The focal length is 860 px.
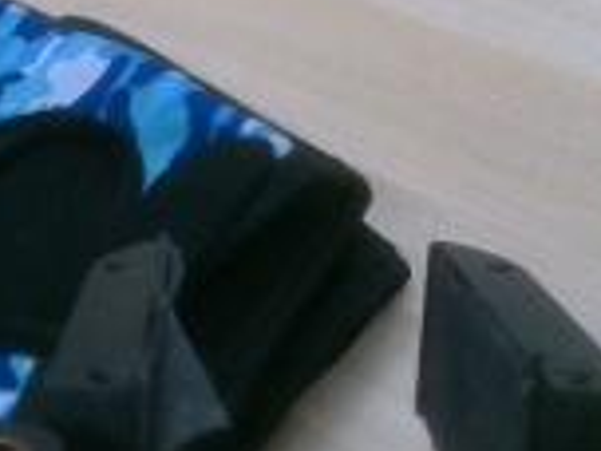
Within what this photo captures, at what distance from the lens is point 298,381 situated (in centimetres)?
14.7

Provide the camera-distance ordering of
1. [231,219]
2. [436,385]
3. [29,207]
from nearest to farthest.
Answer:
[436,385], [231,219], [29,207]

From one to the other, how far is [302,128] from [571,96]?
0.053m

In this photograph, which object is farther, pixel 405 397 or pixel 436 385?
pixel 405 397

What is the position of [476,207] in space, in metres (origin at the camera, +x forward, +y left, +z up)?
(0.166, -0.033, 0.003)

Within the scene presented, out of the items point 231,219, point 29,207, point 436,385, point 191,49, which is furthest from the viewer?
point 191,49

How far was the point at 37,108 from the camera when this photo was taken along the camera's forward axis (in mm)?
162

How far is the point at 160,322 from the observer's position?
3.33 inches

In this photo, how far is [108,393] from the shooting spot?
0.069 meters

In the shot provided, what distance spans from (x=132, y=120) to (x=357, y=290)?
0.051m

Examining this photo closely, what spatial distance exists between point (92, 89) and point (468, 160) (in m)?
0.074

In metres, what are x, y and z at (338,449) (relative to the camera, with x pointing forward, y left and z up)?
(0.145, -0.006, -0.038)

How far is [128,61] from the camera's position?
16.3 centimetres

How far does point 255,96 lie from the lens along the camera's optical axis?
186mm

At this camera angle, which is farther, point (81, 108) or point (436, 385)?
point (81, 108)

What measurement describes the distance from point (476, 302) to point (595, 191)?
8.7 centimetres

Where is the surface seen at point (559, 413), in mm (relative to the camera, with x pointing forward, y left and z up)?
(73, -21, -16)

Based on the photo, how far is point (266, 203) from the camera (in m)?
0.127

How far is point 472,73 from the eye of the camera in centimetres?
18.2

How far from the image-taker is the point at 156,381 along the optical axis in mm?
80

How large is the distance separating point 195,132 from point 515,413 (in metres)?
0.086
